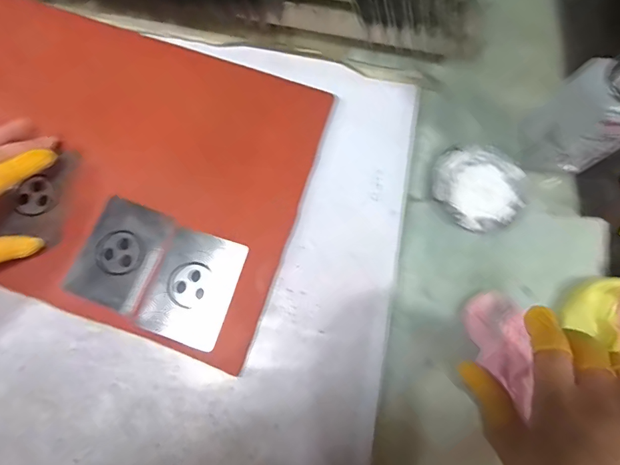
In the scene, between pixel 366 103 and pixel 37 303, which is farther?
pixel 366 103

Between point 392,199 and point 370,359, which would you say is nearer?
point 370,359

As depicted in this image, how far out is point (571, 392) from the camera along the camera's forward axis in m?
0.24

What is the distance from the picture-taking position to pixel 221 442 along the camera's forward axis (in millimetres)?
328

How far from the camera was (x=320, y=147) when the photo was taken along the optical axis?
1.264 ft

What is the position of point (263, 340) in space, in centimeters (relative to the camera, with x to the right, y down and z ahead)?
(-3.8, 8.8, 34.6)

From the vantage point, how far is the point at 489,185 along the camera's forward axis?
0.39 m

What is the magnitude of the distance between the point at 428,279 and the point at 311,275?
4.10 inches

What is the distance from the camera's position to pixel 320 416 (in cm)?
33.5

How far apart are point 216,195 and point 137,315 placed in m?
0.12

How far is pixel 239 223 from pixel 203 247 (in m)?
0.04

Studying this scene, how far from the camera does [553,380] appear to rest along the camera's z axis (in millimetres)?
240

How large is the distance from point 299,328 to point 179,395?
4.23 inches

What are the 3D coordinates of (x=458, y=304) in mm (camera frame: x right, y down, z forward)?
(127, 61, 369)

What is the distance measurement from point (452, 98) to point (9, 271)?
1.408 ft

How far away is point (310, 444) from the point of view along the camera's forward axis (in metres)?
0.33

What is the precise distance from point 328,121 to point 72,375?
0.30 m

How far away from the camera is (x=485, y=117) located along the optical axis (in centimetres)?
41.7

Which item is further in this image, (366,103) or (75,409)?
(366,103)

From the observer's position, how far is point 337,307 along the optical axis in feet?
1.16

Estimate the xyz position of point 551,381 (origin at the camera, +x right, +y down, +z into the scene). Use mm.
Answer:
(132, 82, 240)
